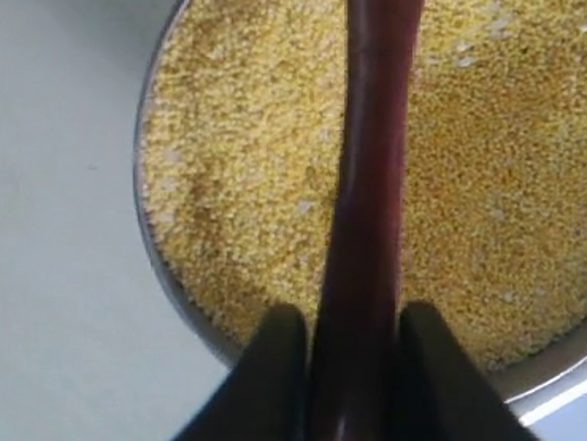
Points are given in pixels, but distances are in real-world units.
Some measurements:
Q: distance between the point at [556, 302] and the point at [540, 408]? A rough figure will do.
10 centimetres
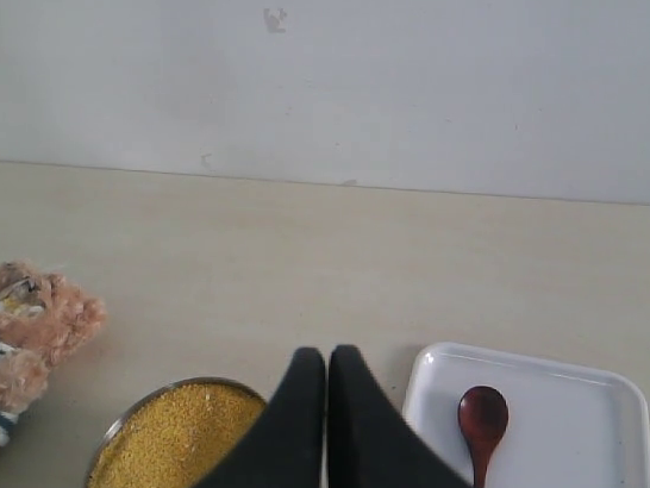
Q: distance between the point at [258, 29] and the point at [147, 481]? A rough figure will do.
49 centimetres
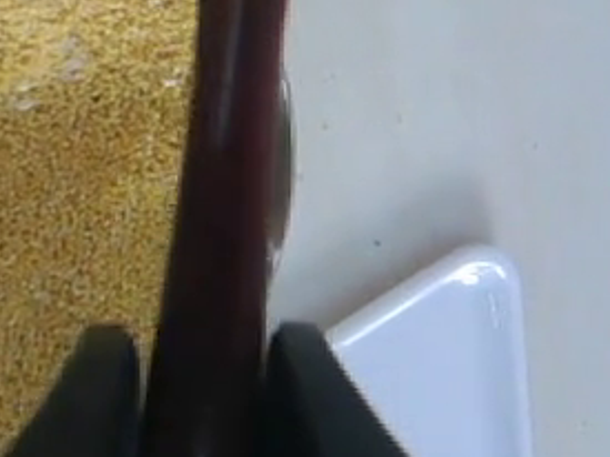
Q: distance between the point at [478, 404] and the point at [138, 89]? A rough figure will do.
28 centimetres
